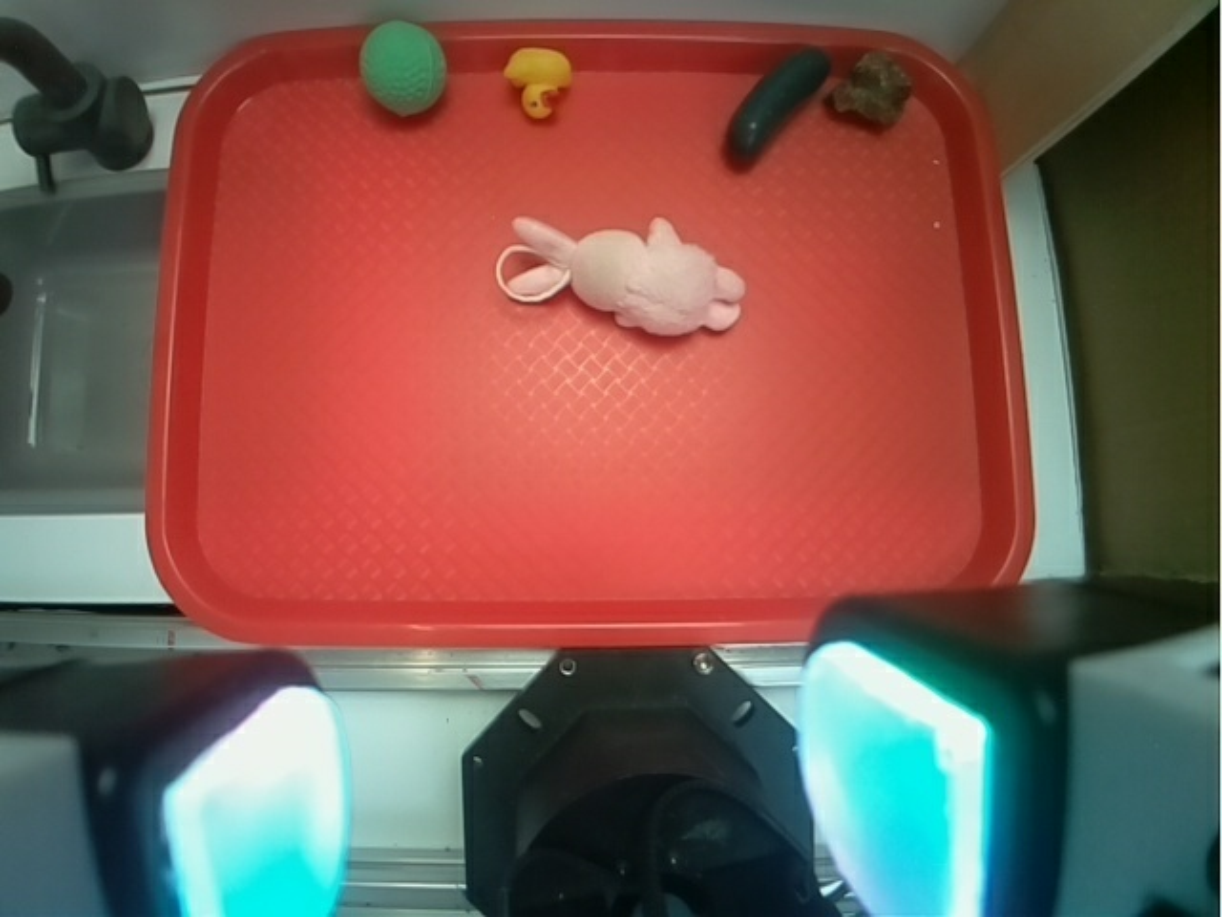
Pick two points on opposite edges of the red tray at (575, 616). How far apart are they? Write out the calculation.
Actual size ≈ 41.2 cm
Opposite edges: (157, 335), (1014, 335)
Size in the image = 1014 - 157 = 857 px
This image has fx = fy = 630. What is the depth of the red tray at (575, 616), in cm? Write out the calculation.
Depth = focal length * actual size / size in the image = 630 * 41.2 / 857 = 30.3 cm
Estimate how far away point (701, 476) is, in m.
0.298
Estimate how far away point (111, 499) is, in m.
0.295
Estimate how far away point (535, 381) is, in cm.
30.0
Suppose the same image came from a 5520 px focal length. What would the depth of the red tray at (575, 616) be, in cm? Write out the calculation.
Depth = focal length * actual size / size in the image = 5520 * 41.2 / 857 = 265.4 cm
